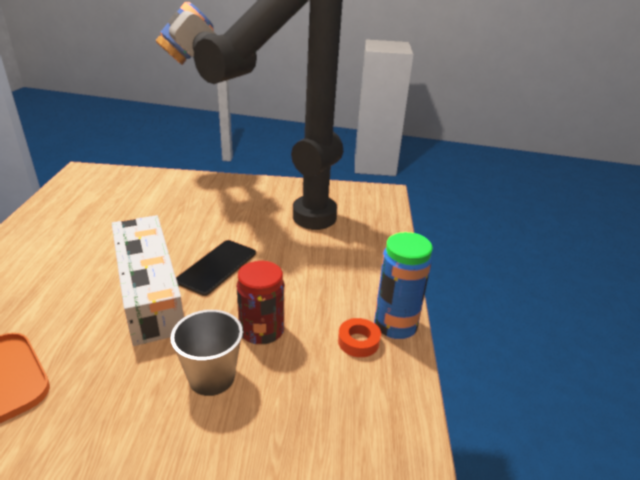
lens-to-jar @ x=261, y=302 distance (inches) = 26
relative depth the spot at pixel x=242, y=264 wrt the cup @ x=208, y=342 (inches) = 7
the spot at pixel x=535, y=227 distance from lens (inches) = 106
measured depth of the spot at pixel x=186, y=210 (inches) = 39
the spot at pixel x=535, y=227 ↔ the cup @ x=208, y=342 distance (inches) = 96
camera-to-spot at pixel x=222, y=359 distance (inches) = 23
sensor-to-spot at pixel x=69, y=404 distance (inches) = 24
